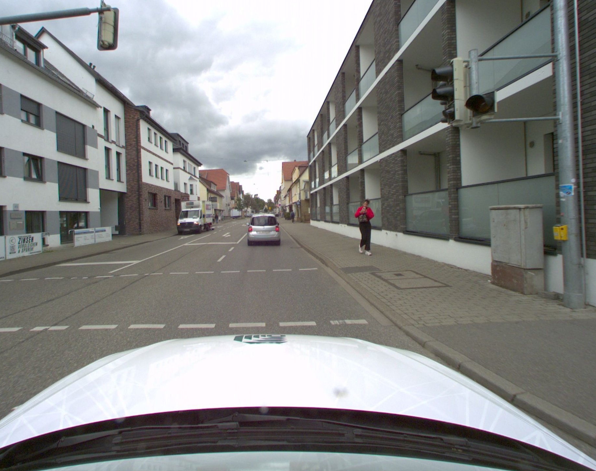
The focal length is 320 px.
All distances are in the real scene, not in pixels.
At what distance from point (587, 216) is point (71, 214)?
78.7 ft

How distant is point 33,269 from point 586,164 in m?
13.7

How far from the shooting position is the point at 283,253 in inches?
482

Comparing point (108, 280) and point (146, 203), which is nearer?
point (108, 280)

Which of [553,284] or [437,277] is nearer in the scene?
[553,284]

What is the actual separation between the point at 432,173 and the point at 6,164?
57.7 ft

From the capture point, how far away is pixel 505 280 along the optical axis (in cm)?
595

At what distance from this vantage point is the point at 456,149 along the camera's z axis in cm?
791

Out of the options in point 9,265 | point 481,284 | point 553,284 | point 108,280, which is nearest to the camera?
point 553,284

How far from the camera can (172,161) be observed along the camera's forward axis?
33148 mm

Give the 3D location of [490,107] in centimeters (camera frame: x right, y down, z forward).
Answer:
(240, -162, 429)

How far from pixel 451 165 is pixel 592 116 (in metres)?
3.29

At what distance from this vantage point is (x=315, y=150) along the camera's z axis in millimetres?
29984

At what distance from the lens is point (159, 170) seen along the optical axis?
28769 millimetres

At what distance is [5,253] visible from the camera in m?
11.0

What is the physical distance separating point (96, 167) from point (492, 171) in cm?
2172

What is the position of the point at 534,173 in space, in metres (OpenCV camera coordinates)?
(3.83, -1.03, 5.76)

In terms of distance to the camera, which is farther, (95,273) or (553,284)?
(95,273)

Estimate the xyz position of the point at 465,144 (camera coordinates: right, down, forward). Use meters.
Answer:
(3.87, -2.15, 7.95)

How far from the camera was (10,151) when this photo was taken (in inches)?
490

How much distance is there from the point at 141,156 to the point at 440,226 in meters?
23.6

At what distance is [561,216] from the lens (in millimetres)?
4849

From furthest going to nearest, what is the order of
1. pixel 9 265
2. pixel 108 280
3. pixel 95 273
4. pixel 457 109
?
pixel 9 265 → pixel 95 273 → pixel 108 280 → pixel 457 109
